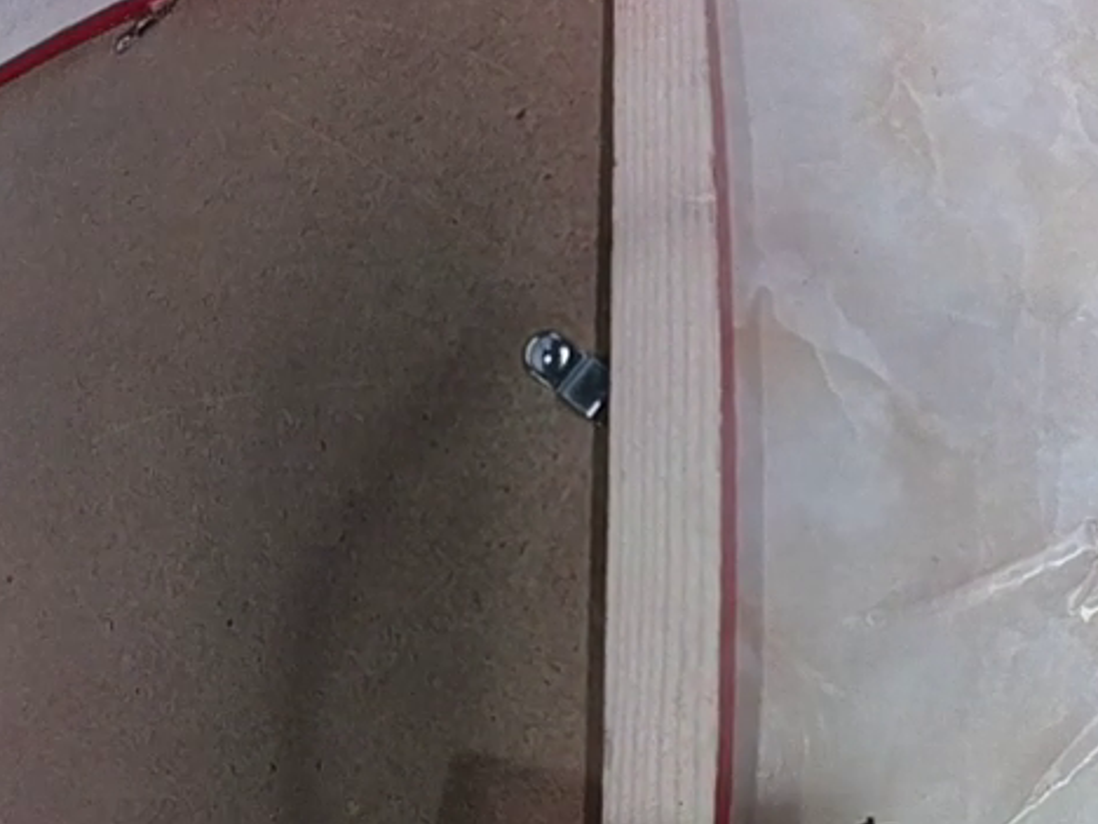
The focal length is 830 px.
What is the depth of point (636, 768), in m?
0.121
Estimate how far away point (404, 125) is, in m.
0.152
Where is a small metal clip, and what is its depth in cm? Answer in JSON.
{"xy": [575, 374], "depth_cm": 13.1}
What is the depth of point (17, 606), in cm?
16.4
